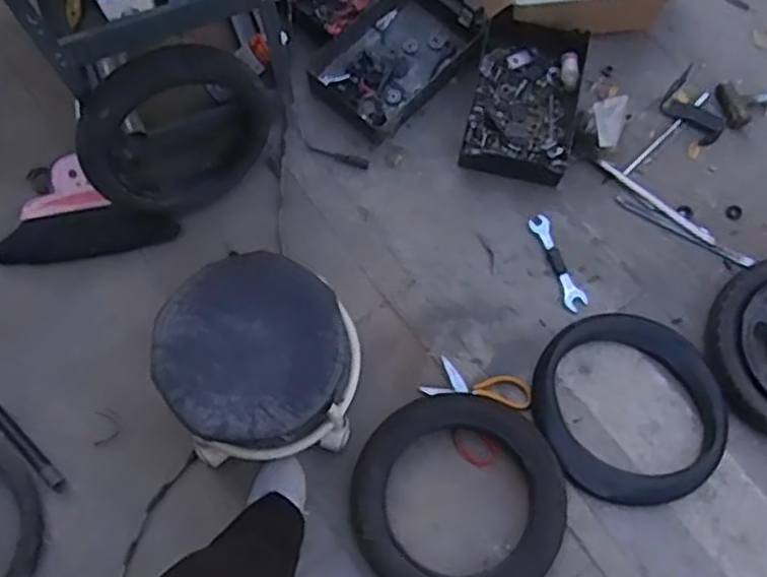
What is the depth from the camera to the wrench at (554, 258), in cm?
145.4
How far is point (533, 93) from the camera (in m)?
1.51
